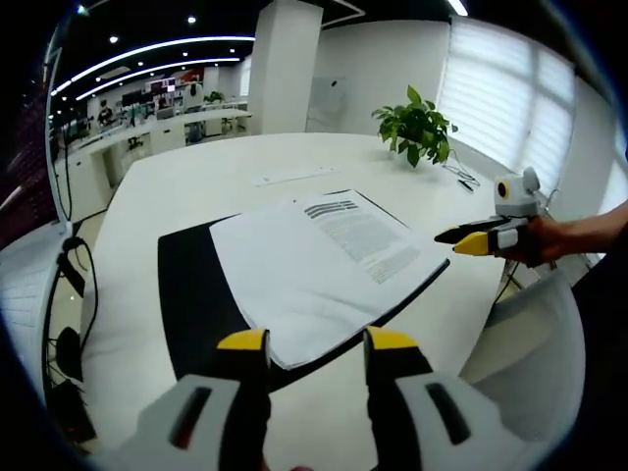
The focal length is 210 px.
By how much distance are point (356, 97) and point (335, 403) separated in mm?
3335

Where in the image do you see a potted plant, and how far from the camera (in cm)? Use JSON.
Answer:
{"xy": [417, 122], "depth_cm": 74.8}

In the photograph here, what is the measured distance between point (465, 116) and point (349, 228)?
2.40 metres

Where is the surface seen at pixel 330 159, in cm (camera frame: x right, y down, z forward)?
(5.3, -29.4, 76.0)

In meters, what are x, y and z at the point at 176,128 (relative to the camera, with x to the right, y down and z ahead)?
(-1.436, -1.105, 1.546)

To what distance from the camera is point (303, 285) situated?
0.28 m

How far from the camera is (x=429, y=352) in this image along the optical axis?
21.4cm

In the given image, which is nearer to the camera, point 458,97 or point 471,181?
point 471,181

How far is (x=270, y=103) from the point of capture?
232.5 centimetres

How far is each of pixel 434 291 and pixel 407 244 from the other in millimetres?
110

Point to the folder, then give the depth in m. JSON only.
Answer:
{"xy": [191, 295], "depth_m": 0.242}

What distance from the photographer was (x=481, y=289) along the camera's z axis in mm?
308

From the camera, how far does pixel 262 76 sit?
206.9cm

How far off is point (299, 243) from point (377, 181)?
418 mm

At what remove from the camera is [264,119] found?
242.7cm

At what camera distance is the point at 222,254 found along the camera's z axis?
31.0 centimetres

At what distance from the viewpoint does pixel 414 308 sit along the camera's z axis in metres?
0.27

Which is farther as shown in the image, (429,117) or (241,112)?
(241,112)

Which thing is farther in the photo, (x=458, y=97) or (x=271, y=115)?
(x=271, y=115)
